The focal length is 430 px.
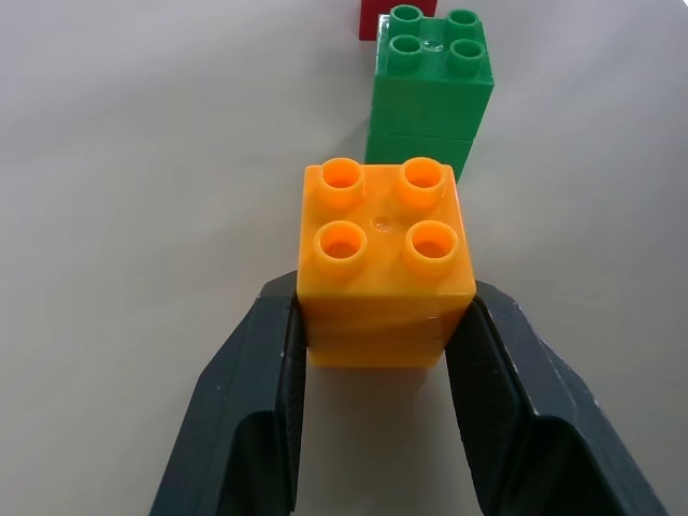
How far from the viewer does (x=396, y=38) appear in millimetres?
113

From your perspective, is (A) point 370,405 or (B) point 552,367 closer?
(B) point 552,367

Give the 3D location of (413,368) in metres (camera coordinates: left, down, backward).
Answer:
(-0.015, 0.024, -0.093)

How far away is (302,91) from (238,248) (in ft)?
0.266

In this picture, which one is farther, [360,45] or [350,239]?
[360,45]

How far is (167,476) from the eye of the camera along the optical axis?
5.4 cm

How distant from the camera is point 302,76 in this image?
17.3 centimetres

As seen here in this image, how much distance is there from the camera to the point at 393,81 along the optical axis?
0.110m

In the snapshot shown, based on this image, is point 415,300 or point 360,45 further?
point 360,45

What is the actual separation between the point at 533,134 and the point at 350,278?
10.6 cm

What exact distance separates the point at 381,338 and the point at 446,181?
3.6cm

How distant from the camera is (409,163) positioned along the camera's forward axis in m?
0.085

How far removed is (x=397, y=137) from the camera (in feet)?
0.419

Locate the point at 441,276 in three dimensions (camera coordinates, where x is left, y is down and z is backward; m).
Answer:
(-0.017, 0.003, -0.076)

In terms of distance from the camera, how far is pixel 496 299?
0.077m

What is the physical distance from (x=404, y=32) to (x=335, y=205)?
6.7 centimetres

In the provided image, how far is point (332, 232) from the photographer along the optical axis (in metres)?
0.078

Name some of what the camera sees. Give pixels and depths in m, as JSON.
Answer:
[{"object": "green cube", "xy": [430, 87], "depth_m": 0.111}]
